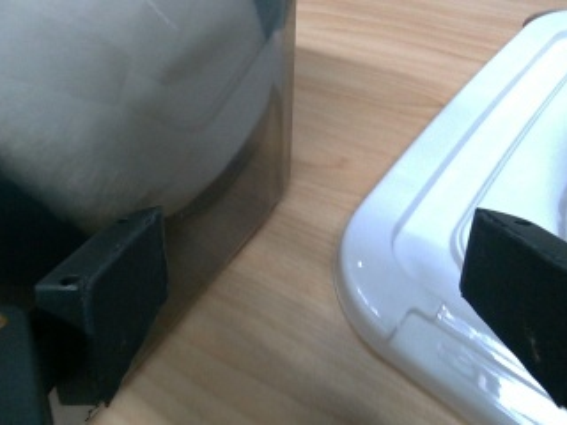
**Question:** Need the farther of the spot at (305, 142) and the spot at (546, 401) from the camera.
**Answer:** The spot at (305, 142).

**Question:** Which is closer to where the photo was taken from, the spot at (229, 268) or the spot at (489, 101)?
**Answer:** The spot at (229, 268).

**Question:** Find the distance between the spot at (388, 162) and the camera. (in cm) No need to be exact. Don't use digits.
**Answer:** Eighteen centimetres.

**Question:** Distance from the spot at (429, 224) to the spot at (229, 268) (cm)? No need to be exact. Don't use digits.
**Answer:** Eight centimetres.

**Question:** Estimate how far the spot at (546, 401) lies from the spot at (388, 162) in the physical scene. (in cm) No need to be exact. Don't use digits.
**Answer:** Eleven centimetres.

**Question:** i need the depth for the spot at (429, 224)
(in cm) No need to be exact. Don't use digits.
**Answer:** Fifteen centimetres.

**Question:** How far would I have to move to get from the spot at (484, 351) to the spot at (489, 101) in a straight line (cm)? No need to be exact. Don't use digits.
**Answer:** Twelve centimetres.

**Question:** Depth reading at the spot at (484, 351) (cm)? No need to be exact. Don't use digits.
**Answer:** Twelve centimetres.

